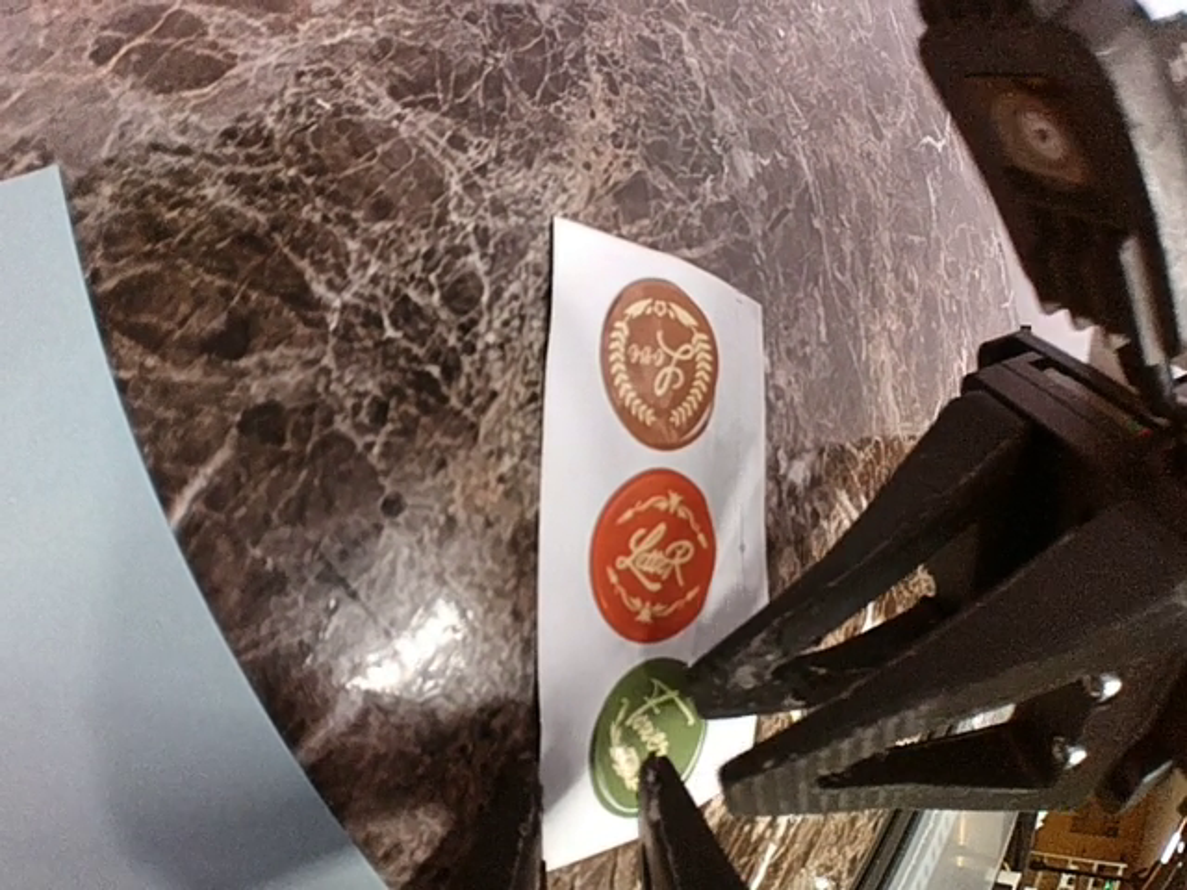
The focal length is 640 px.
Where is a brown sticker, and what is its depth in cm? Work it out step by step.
Pixel: (657, 334)
Endpoints: (659, 280), (659, 447)
Span in pixels = 447 - 280 = 167 px
Actual span ≈ 3.3 cm
Depth = focal length × actual span / span in pixels = 640 × 3.3 / 167 = 12.6 cm
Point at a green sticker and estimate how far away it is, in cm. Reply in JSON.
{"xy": [650, 714], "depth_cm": 11.4}
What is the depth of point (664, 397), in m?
0.120
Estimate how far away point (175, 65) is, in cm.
6.1
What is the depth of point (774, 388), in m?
0.150
